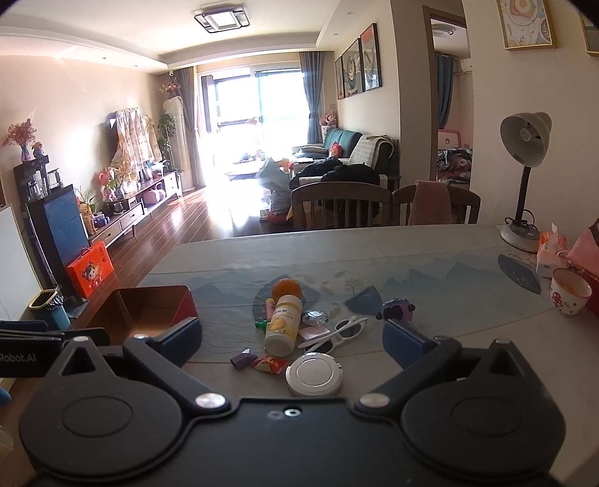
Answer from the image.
The range from the camera to the round silver tin at x=315, y=375 is 32 cm.
Measured from the camera, the farther of pixel x=313, y=243 and the red tin box at x=157, y=307 is pixel x=313, y=243.
The desk lamp at x=524, y=180 is at a depth of 60 cm.
The camera sees pixel x=249, y=340 at a depth of 43 cm.
Measured from the camera, the farther of pixel x=276, y=155 and pixel x=71, y=296 is pixel x=276, y=155.
